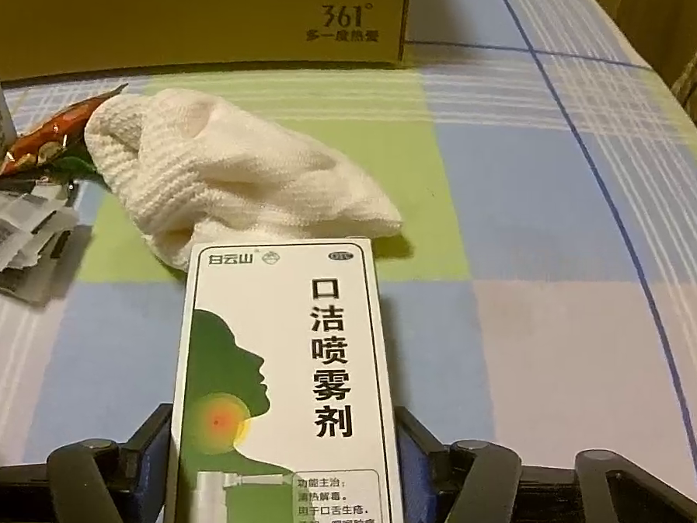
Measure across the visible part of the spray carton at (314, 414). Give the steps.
Physical span ~ 5.0 cm
Opposite edges: (172, 418), (392, 412)
Apparent span = sqrt((392 - 172)**2 + (418 - 412)**2) = 220 px
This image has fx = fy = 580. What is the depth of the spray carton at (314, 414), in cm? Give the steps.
Distance from the camera = focal length * physical span / apparent span = 580 * 5.0 / 220 = 13.2 cm
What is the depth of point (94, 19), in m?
0.272
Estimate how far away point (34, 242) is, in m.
0.199
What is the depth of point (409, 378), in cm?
18.3
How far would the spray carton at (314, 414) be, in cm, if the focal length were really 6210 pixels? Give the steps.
Distance from the camera = focal length * physical span / apparent span = 6210 * 5.0 / 220 = 141.1 cm
